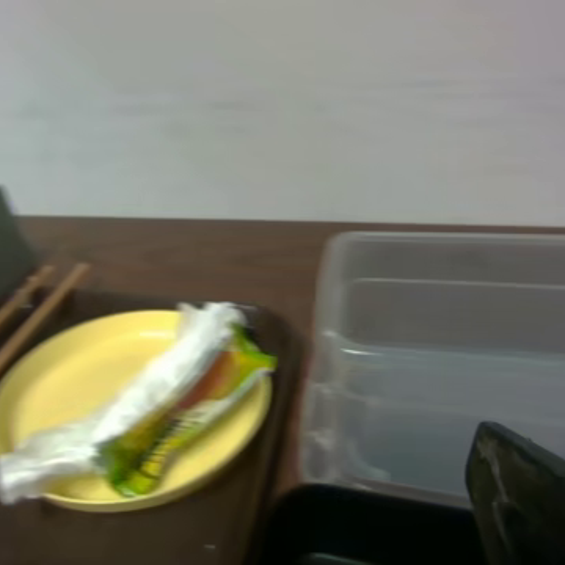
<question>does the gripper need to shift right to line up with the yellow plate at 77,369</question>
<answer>nope</answer>
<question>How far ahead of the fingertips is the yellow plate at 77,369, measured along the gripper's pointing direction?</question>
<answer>That'd be 10.0 in.</answer>
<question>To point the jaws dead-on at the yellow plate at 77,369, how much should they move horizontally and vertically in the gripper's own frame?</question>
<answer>Move the gripper 4.1 in to the left and 6.1 in down.</answer>
